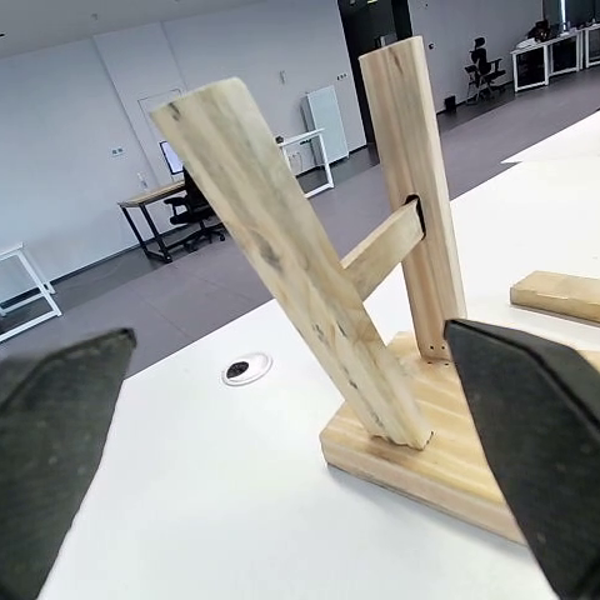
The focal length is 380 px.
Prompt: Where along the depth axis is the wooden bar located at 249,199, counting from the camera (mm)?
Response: 158 millimeters from the camera.

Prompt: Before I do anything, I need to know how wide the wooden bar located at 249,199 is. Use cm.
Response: I'd say 4 centimeters.

